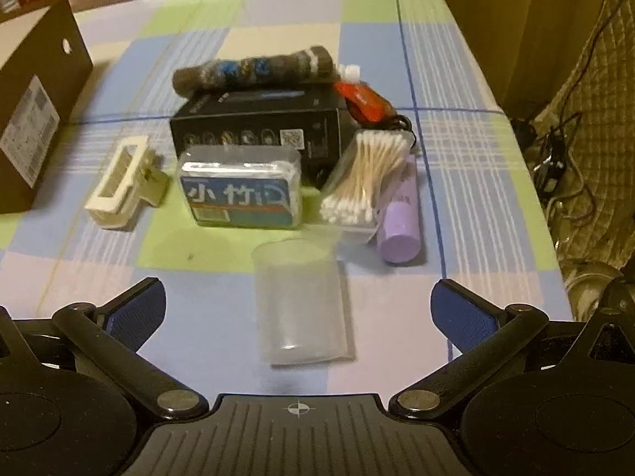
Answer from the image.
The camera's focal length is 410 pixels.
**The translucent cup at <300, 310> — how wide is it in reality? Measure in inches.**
2.2

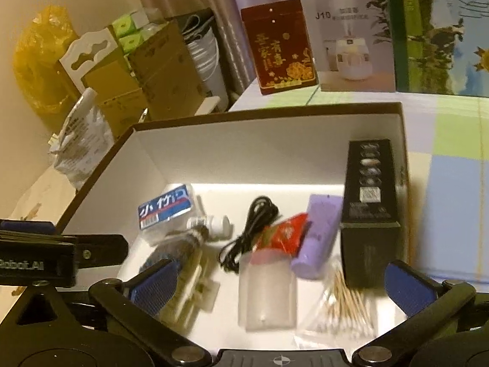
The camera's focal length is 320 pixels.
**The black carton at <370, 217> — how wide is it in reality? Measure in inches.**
1.7

